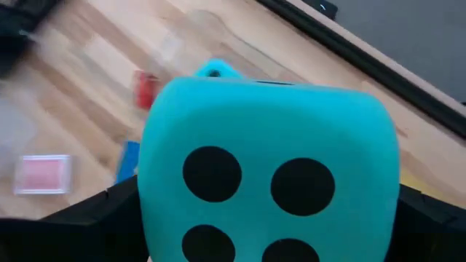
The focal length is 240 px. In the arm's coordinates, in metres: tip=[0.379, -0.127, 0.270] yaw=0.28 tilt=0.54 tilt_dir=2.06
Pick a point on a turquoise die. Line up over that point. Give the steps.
Turquoise die: pixel (264, 124)
Going straight down, the gripper lands at: (256, 172)
Offset right in the picture ≈ 0.004 m
Offset up in the picture ≈ 0.012 m
Picture right, in the arm's axes = (cos(yaw), sin(yaw)) = (cos(0.28), sin(0.28)) = (0.961, 0.276)
Picture up, in the arm's axes = (-sin(yaw), cos(yaw)) = (-0.276, 0.961)
Move = offset right · picture right + offset up · picture up = 0.004 · (0.961, 0.276) + 0.012 · (-0.276, 0.961) = (0.001, 0.013) m
Target = tip + move = (0.379, -0.127) + (0.001, 0.013) = (0.380, -0.114) m
Distance to move = √(0.001² + 0.013²) = 0.013 m
Already lined up (within 0.02 m)? 0.013 < 0.02, so yes
